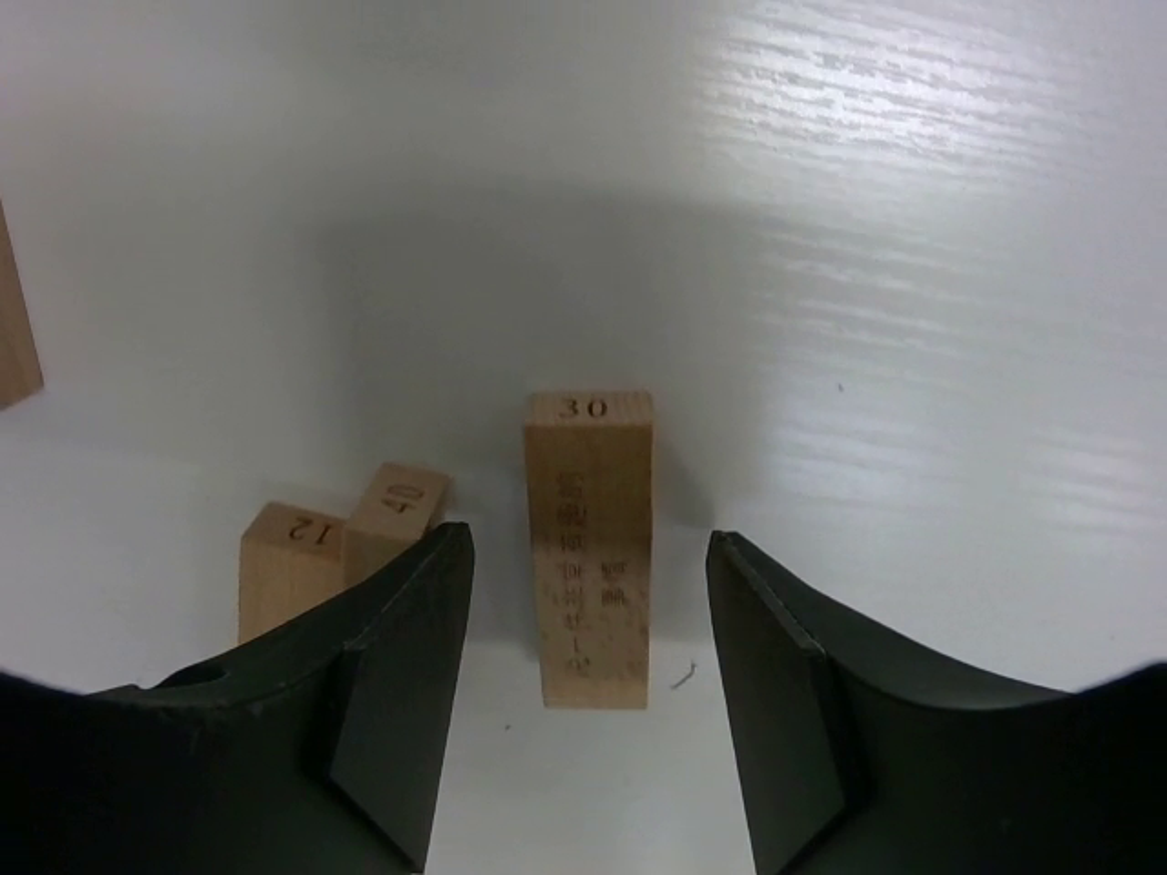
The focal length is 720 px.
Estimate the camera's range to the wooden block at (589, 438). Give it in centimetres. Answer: roughly 13.2 cm
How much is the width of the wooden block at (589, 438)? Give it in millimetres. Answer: roughly 23 mm
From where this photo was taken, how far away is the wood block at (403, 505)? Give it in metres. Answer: roughly 0.143 m
